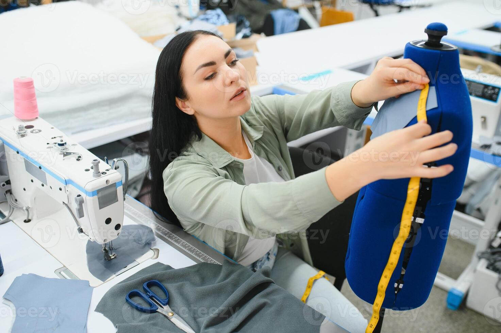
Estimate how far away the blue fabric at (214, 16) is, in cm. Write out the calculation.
Edge pixels: (196, 18), (224, 13)
Actual span ≈ 17.1 cm
Span in pixels = √((224 - 196)² + (18 - 13)²) = 28 px
Focal length ≈ 430 px
Depth = focal length · actual span / span in pixels = 430 · 17.1 / 28 = 262.6 cm
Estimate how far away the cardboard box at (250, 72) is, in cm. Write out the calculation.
Edge pixels: (246, 57), (256, 84)
Actual span ≈ 14.3 cm
Span in pixels = √((256 - 246)² + (84 - 57)²) = 29 px
Depth = focal length · actual span / span in pixels = 430 · 14.3 / 29 = 212.0 cm
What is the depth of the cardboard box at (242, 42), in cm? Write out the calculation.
Edge pixels: (226, 42), (257, 46)
Actual span ≈ 16.2 cm
Span in pixels = √((257 - 226)² + (46 - 42)²) = 31 px
Depth = focal length · actual span / span in pixels = 430 · 16.2 / 31 = 224.7 cm
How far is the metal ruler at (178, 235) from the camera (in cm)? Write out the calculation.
Edge pixels: (124, 202), (222, 263)
Actual span ≈ 33.0 cm
Span in pixels = √((222 - 124)² + (263 - 202)²) = 115 px
Depth = focal length · actual span / span in pixels = 430 · 33.0 / 115 = 123.4 cm
